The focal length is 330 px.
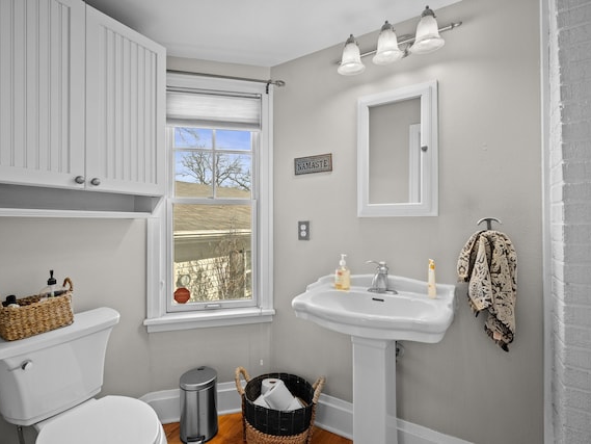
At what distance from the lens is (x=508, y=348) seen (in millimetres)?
1526

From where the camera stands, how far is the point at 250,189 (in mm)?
2340

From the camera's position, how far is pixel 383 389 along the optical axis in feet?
4.93

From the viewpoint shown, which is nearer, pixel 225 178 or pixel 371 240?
pixel 371 240

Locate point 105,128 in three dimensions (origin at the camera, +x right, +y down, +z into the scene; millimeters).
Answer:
(-926, -455, 1623)

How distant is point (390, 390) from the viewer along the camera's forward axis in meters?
1.58

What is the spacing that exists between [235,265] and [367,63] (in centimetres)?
154

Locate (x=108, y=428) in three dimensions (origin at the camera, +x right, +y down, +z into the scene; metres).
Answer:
(-0.73, 0.81, 1.30)

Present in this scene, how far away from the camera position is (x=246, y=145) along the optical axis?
2338mm

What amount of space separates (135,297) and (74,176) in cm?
86

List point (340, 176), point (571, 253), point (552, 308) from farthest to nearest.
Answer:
point (340, 176), point (552, 308), point (571, 253)

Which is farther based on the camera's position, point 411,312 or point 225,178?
point 225,178

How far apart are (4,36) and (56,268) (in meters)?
1.02

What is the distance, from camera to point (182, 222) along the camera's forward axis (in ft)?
7.33

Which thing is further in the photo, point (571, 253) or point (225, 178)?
point (225, 178)

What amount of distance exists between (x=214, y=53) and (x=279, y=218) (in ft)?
3.76

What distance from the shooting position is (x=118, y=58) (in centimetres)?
167

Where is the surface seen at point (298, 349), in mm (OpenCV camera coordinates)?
(21, 854, 2225)

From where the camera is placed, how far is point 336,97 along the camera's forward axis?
2.06m

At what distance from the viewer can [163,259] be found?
216 centimetres

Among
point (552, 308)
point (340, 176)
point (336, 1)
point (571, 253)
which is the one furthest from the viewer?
point (340, 176)

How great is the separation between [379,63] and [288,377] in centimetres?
194

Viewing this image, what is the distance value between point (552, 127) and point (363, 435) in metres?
1.59
